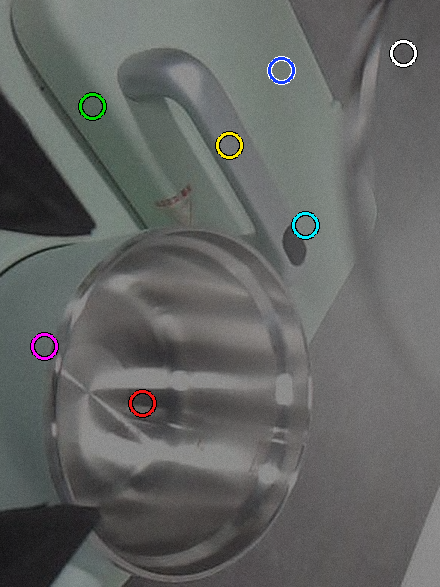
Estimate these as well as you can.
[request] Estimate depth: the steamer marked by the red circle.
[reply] About 36.6 centimetres.
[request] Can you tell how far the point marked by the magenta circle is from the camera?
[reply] About 25.7 centimetres.
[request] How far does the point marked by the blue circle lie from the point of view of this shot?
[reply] About 43.5 centimetres.
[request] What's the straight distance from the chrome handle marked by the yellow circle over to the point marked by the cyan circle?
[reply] About 11.6 centimetres.
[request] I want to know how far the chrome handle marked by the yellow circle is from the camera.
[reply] About 34.4 centimetres.
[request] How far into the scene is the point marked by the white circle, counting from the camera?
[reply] About 31.9 centimetres.
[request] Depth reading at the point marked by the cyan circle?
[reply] About 44.5 centimetres.
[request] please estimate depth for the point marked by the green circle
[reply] About 34.4 centimetres.
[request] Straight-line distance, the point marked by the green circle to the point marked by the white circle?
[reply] About 14.7 centimetres.
